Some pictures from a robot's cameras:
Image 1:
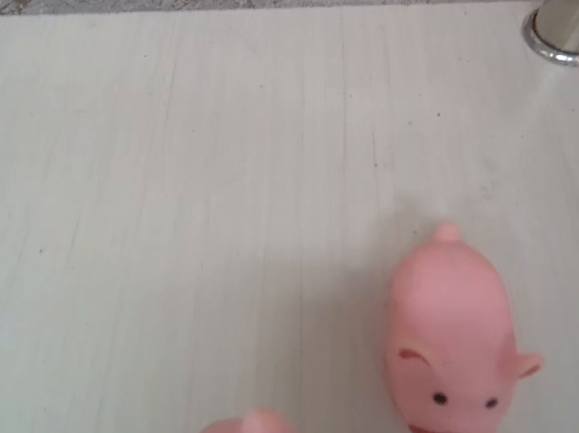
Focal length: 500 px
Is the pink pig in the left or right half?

right

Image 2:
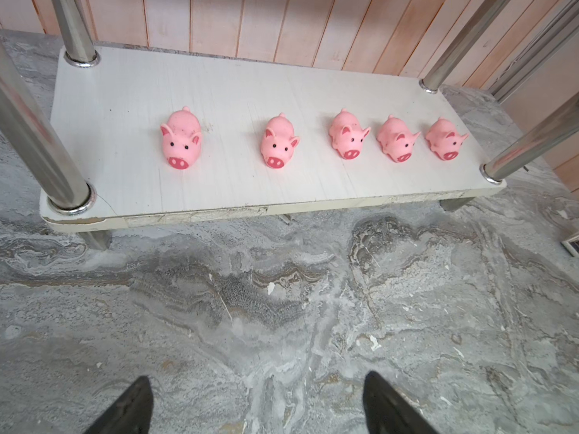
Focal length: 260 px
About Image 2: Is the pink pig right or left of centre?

left

